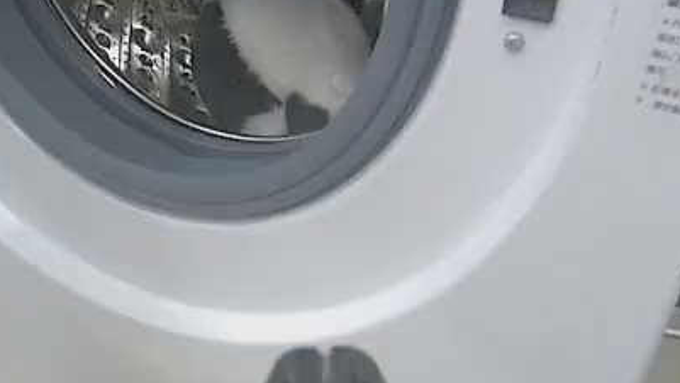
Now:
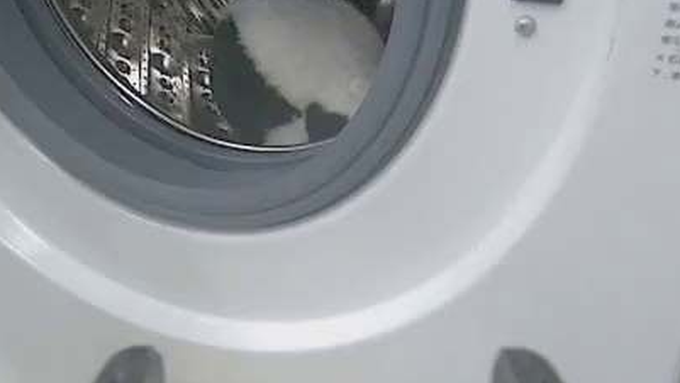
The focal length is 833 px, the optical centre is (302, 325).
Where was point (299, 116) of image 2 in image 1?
[279, 105]
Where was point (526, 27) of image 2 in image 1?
[514, 43]
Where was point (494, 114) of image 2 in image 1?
[476, 126]
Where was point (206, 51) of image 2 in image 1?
[188, 31]
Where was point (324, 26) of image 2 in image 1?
[311, 16]
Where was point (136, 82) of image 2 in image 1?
[115, 57]
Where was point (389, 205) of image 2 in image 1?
[365, 207]
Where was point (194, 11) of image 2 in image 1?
out of view
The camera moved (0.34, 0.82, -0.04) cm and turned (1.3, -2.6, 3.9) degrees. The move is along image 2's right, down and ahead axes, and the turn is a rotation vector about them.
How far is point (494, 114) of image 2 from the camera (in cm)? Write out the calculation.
In image 1: (476, 126)
Lens distortion: small
Corrected for the turn = (476, 126) rotated by (-1.3, 2.6, -3.9) degrees = (501, 131)
Disparity in y = 131 − 114 = 17 px
Pixels from centre = 131 − 325 = -194 px
Depth = (focal length × move down − pixels from centre × move ahead) ÷ disparity = (833 × 0.82 − (-194) × (-0.04)) ÷ 17 = (683.06 − 7.76) ÷ 17 = 675.3 ÷ 17 = 39.7 cm
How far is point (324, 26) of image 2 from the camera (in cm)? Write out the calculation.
In image 1: (311, 16)
Lens distortion: small
Corrected for the turn = (311, 16) rotated by (-1.3, 2.6, -3.9) degrees = (328, 36)
Disparity in y = 36 − 26 = 10 px
Pixels from centre = 36 − 325 = -289 px
Depth = (focal length × move down − pixels from centre × move ahead) ÷ disparity = (833 × 0.82 − (-289) × (-0.04)) ÷ 10 = (683.06 − 11.56) ÷ 10 = 671.5 ÷ 10 = 67.2 cm
